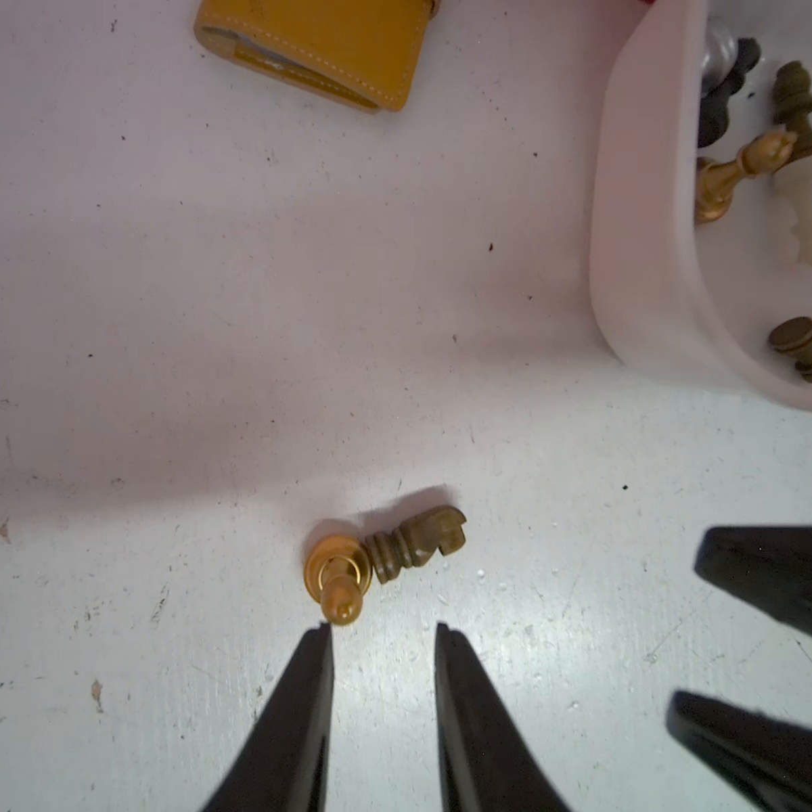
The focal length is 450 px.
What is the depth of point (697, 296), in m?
0.13
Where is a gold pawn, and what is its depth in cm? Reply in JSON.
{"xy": [763, 156], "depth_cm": 16.1}
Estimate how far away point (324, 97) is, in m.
0.18
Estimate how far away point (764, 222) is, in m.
0.20
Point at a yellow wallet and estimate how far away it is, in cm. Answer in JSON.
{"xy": [344, 49], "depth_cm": 16.2}
